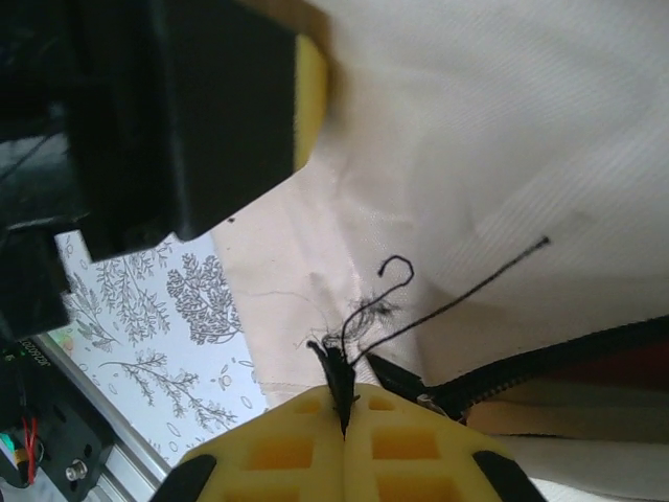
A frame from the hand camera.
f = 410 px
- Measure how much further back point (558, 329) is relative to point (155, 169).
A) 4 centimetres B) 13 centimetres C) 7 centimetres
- A)
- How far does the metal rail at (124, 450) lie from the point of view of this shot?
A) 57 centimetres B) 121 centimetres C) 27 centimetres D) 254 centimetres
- C)
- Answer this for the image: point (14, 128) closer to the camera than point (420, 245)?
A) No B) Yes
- B)
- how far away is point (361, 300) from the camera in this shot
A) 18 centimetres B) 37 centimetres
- A)
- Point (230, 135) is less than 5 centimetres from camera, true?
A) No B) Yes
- A)
